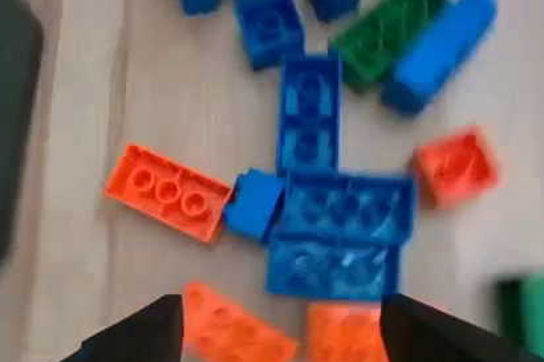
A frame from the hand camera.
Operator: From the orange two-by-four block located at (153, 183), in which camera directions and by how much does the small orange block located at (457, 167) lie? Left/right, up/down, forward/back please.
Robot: 15.3 cm right / 0.6 cm up / 1.6 cm back
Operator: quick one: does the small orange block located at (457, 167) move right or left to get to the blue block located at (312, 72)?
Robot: Left
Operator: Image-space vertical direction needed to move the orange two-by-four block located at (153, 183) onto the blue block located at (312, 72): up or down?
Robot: Up
